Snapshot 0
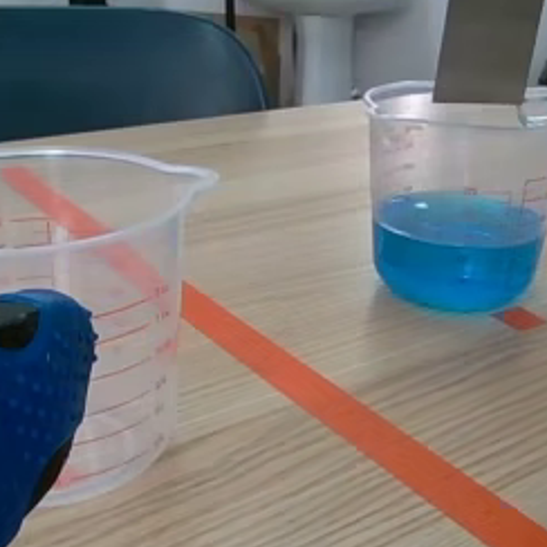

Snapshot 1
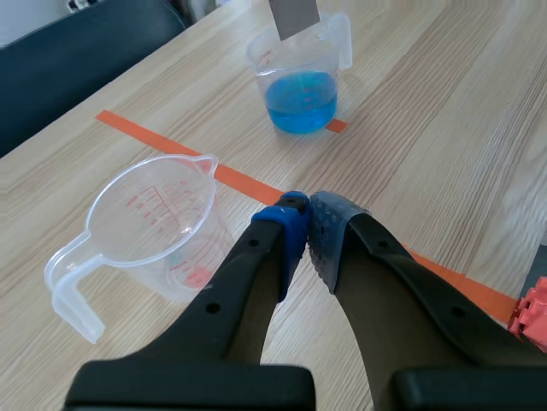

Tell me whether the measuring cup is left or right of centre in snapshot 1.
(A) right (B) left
B
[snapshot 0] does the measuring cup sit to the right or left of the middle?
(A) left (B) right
B
